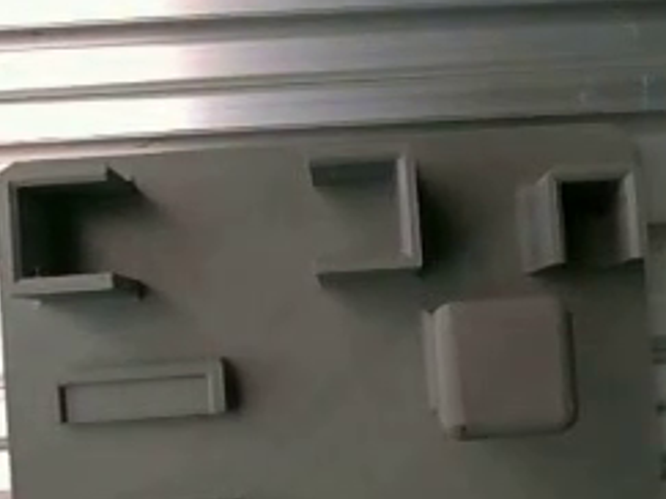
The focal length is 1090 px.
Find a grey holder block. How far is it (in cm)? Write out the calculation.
Position in the image: (576, 209)
Edges: (520, 222), (640, 212)
Size in the image = sqrt((640 - 520)^2 + (222 - 212)^2) = 120 px
True size: about 4.0 cm
Distance from the camera = focal length * true size / size in the image = 1090 * 4.0 / 120 = 36.3 cm
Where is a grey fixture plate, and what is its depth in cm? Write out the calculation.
Position in the image: (217, 305)
Edges: (15, 468), (653, 432)
Size in the image = sqrt((653 - 15)^2 + (468 - 432)^2) = 639 px
True size: about 21.4 cm
Distance from the camera = focal length * true size / size in the image = 1090 * 21.4 / 639 = 36.5 cm
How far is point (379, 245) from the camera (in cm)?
36.5
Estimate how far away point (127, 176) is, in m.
0.367
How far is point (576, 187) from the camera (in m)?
0.341
